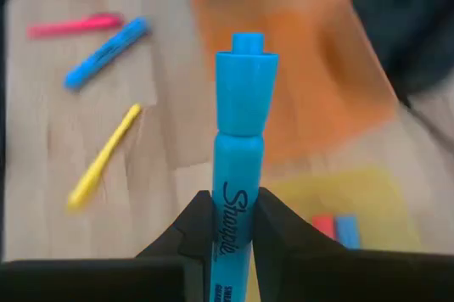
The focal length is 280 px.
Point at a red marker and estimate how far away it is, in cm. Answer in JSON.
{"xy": [100, 21], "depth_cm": 34.5}
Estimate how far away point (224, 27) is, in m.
0.32
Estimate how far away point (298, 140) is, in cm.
27.4
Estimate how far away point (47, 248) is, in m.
0.29
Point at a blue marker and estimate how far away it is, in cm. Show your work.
Position in the image: (134, 30)
Endpoints: (65, 87), (145, 21)
Span in pixels = √((145 − 65)² + (87 − 21)²) = 104 px
Real span ≈ 12.2 cm
Distance = focal length × real span ÷ span in pixels = 280 × 12.2 ÷ 104 = 32.8 cm
